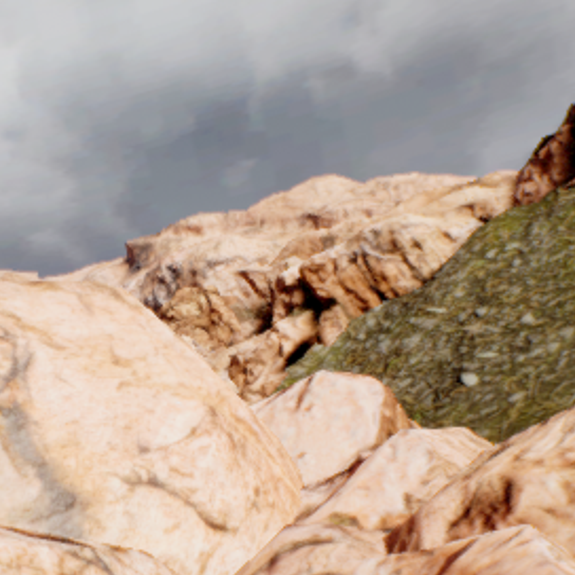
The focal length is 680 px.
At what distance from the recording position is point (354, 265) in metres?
55.6

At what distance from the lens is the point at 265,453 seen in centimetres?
1579

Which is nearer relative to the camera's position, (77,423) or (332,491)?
(77,423)

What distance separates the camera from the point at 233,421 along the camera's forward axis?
1573 cm

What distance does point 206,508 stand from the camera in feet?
41.9

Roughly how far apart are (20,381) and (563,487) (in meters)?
9.51

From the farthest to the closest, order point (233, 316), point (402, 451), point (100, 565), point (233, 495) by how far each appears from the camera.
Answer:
point (233, 316)
point (402, 451)
point (233, 495)
point (100, 565)

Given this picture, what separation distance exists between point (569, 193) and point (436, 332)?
13.9 metres

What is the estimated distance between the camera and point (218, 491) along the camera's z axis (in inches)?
529

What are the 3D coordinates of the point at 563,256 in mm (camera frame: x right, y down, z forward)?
(16083, -1301, 46069)

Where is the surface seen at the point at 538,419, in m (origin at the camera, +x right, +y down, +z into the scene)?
(11.13, 6.39, 33.42)

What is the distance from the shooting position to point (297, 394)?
1942 cm

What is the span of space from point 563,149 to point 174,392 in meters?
46.1

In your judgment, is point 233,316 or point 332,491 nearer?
point 332,491

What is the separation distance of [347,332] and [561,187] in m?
17.3

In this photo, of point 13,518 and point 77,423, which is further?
point 77,423

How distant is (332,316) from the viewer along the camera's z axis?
5515 centimetres

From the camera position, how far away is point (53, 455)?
11671mm

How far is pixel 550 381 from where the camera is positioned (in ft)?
118

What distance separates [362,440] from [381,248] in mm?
39431

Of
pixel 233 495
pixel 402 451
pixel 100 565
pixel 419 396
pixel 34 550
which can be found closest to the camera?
pixel 34 550

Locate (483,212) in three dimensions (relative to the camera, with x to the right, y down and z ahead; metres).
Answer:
(14.38, -5.17, 58.13)

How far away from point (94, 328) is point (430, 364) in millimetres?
31401
